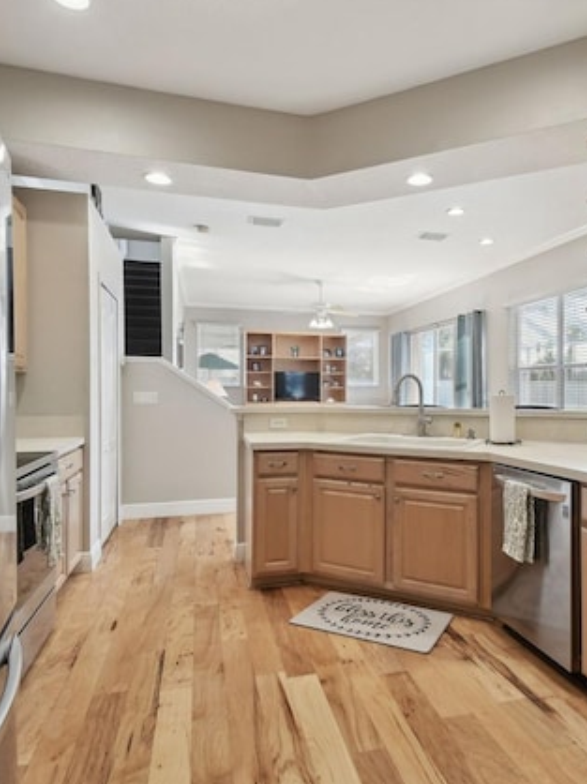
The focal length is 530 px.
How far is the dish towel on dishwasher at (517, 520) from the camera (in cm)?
236.7
